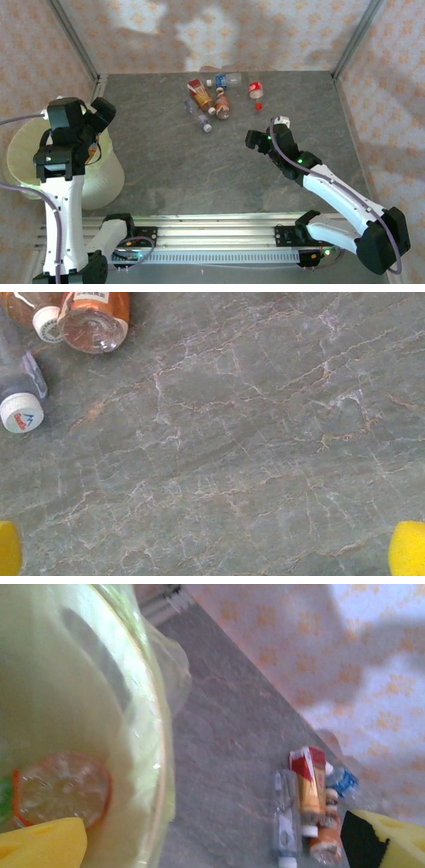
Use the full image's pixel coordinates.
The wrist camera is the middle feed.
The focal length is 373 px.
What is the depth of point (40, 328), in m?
0.328
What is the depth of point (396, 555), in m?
0.091
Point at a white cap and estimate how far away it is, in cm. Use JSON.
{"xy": [21, 413], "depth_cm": 30.2}
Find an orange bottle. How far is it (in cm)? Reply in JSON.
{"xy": [93, 294], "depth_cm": 29.6}
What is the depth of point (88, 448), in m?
0.311
